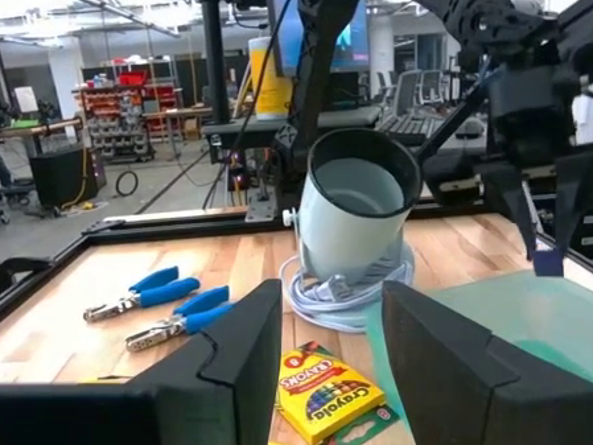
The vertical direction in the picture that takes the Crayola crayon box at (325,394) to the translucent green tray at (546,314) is up.
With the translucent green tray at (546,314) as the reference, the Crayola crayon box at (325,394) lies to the left in the picture.
